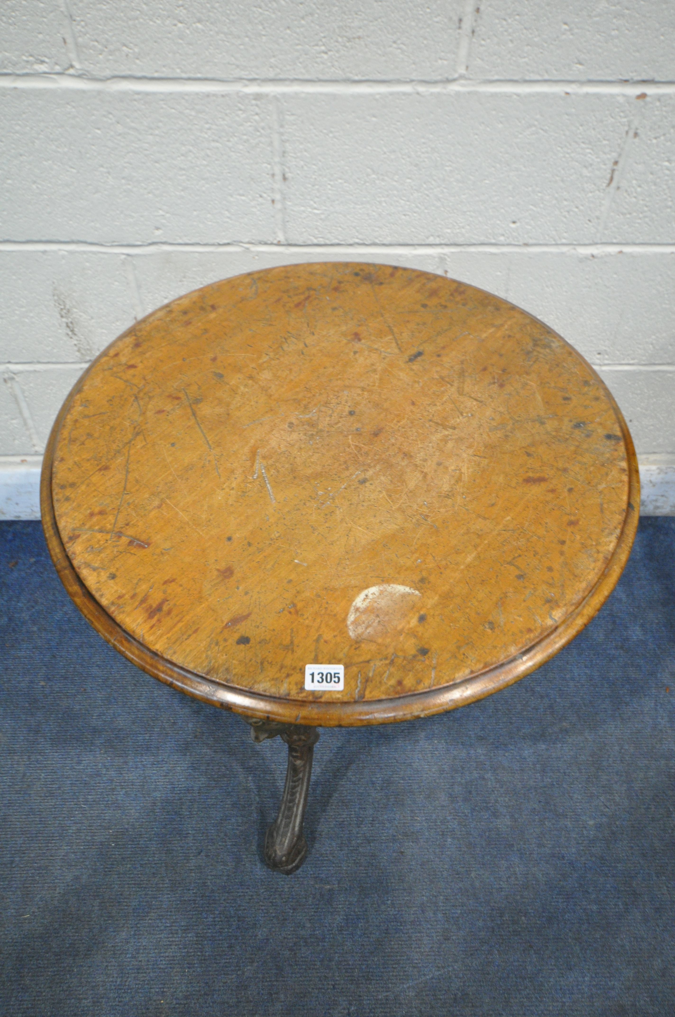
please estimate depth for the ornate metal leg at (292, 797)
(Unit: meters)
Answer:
approximately 1.079 m
